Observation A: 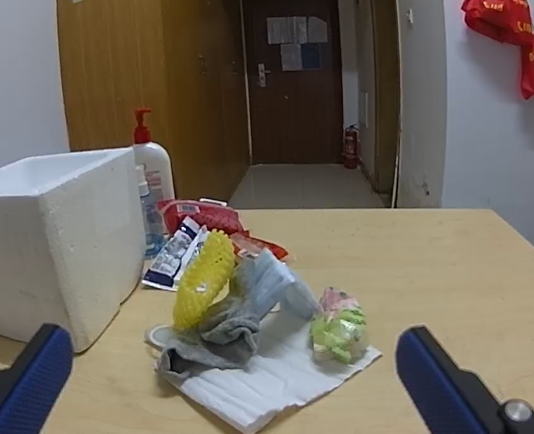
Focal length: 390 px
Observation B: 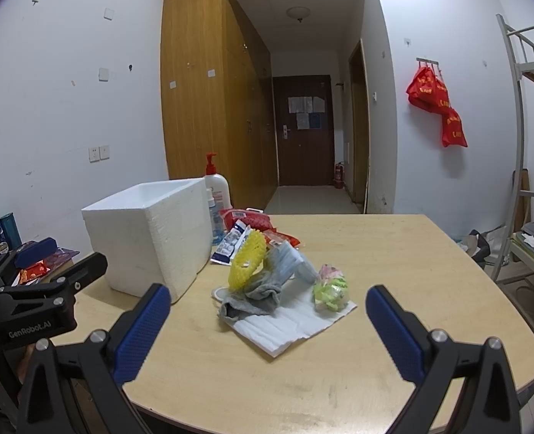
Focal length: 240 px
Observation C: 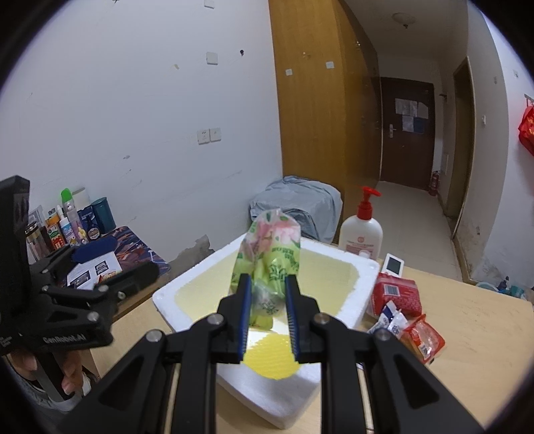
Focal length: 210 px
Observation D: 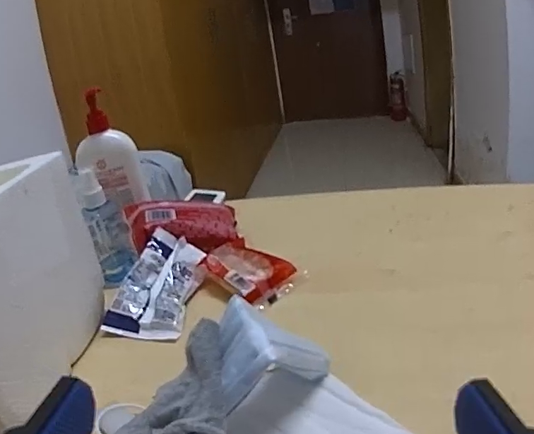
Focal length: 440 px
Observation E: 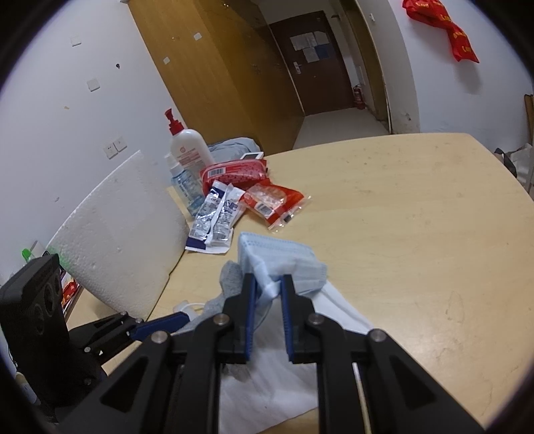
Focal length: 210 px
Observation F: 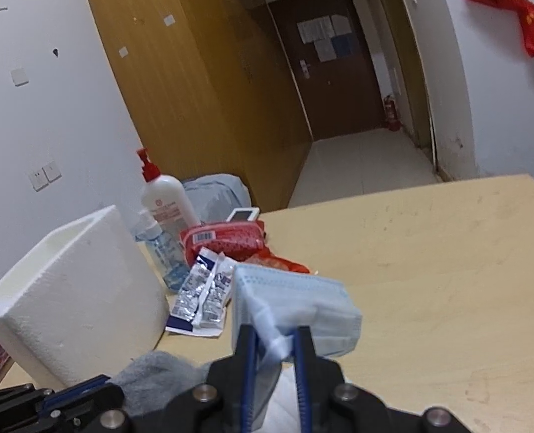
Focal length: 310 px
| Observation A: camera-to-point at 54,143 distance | 1.704 m. |
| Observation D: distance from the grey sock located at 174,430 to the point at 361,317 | 0.186 m. |
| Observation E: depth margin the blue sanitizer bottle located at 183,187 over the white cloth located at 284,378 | 0.204 m. |
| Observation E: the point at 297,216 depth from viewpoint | 0.263 m. |
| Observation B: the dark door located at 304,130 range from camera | 3.971 m. |
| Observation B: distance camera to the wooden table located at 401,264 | 0.386 m. |
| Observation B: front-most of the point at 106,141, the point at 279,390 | The point at 279,390. |
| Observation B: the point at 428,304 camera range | 0.275 m. |
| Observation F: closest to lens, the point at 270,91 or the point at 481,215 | The point at 481,215. |
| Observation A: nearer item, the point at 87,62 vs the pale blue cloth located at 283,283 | The pale blue cloth located at 283,283. |
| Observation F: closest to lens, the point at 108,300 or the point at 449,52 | The point at 108,300. |
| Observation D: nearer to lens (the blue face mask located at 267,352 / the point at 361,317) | The blue face mask located at 267,352. |
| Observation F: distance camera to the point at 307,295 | 0.136 m. |
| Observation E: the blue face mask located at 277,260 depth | 0.136 m. |
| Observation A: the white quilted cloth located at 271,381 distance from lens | 0.287 m. |
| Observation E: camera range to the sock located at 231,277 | 0.131 m. |
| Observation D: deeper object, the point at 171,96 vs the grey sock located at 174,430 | The point at 171,96. |
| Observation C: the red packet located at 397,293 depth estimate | 0.274 m. |
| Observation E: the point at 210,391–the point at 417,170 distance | 0.334 m. |
